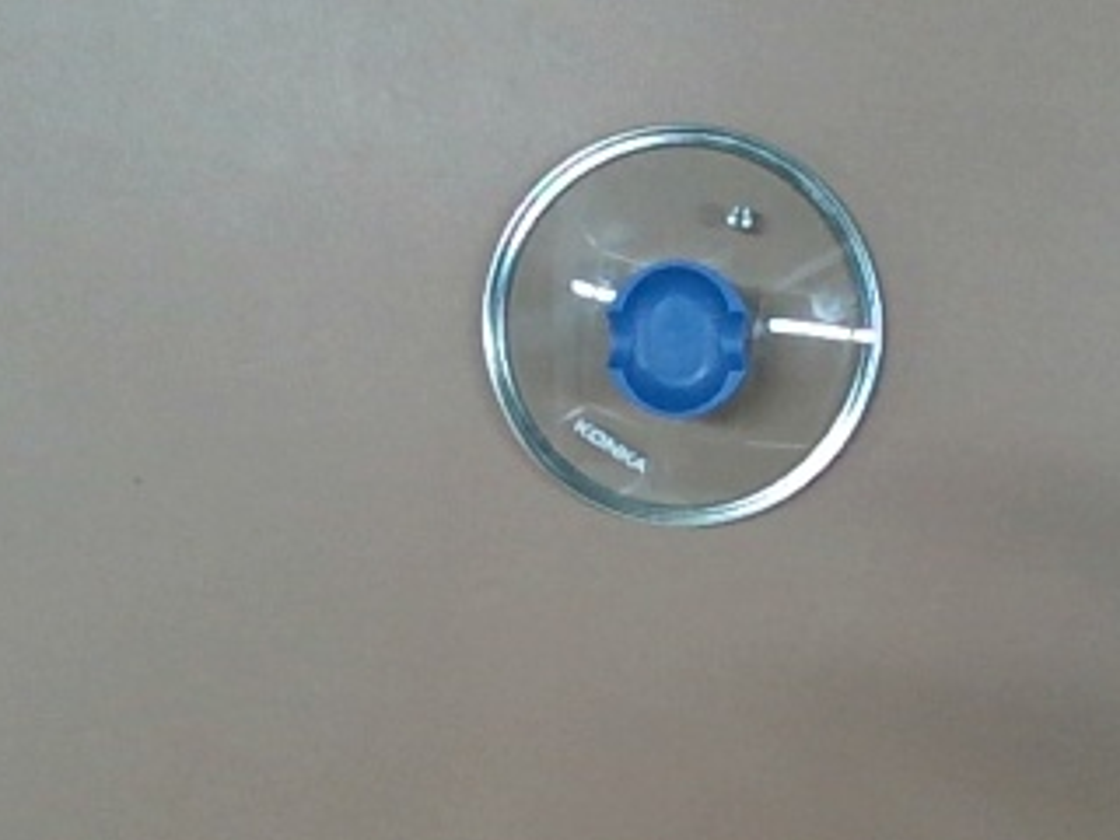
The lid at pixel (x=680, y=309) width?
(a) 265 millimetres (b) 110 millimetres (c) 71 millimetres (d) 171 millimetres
(d)
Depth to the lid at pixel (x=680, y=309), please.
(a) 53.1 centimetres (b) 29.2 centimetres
(a)
